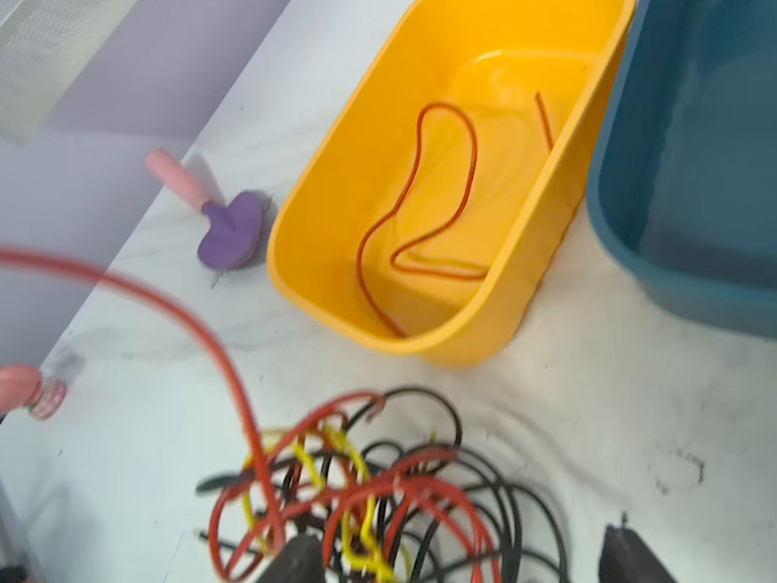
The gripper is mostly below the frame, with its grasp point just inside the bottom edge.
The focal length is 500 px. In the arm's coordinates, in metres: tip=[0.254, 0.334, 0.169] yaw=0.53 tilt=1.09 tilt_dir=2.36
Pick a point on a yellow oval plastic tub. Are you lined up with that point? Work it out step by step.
Yellow oval plastic tub: pixel (516, 31)
Where the gripper would land if it went straight down: (613, 579)
Gap right in the picture: about -0.006 m
Gap up in the picture: about 0.314 m
Picture right, in the arm's axes = (cos(yaw), sin(yaw)) = (cos(0.53), sin(0.53)) = (0.863, 0.506)
Picture up, in the arm's axes = (-sin(yaw), cos(yaw)) = (-0.506, 0.863)
Move = gap right * picture right + gap up * picture up = -0.006 * (0.863, 0.506) + 0.314 * (-0.506, 0.863) = (-0.164, 0.268) m
Goal = tip + move = (0.254, 0.334) + (-0.164, 0.268) = (0.090, 0.602) m
Distance to move = sqrt((-0.164)^2 + 0.268^2) = 0.314 m
Lined up (within 0.02 m)? 0.314 >= 0.02, so no
